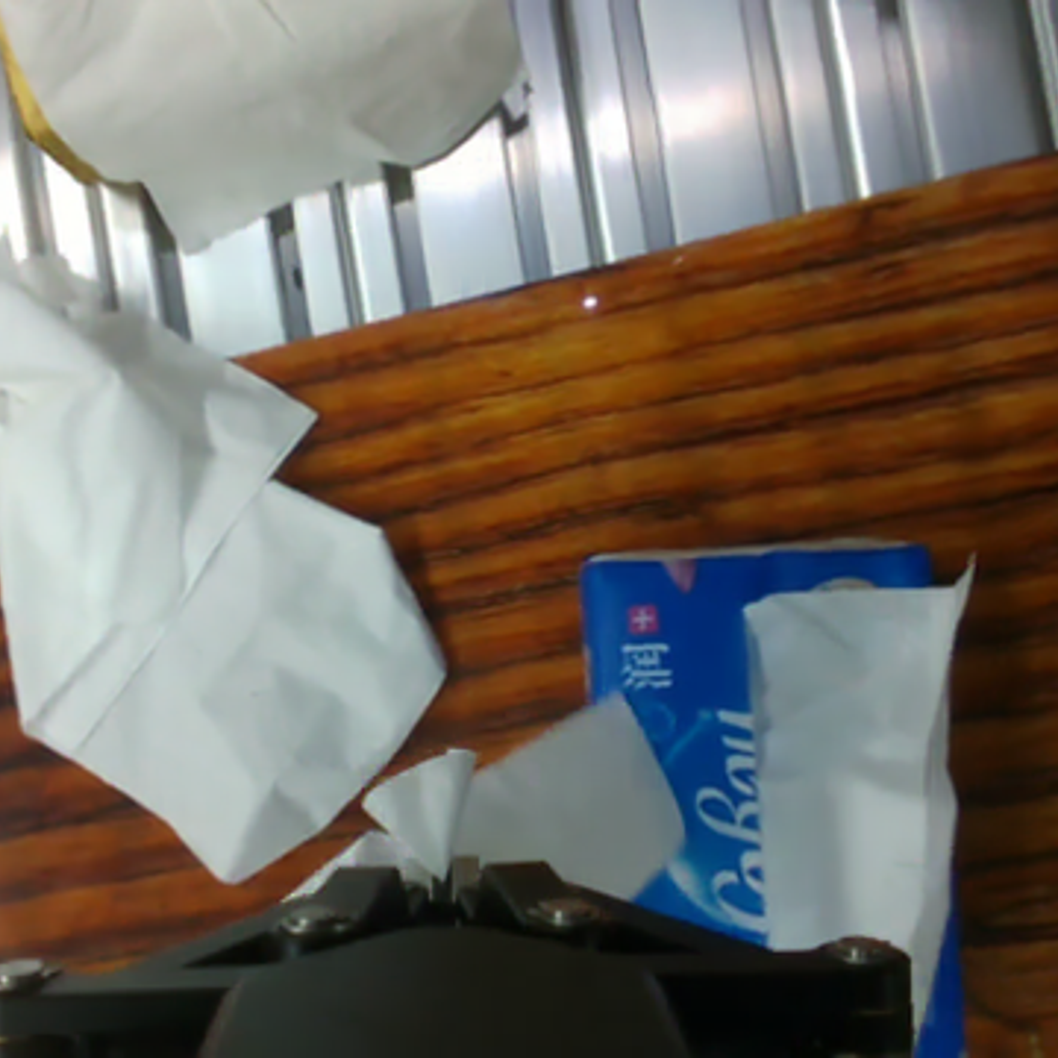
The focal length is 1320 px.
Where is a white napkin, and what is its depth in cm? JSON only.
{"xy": [216, 633], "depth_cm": 41.2}
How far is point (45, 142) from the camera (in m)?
0.385
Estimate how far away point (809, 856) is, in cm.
34.2
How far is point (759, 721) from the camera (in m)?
0.356
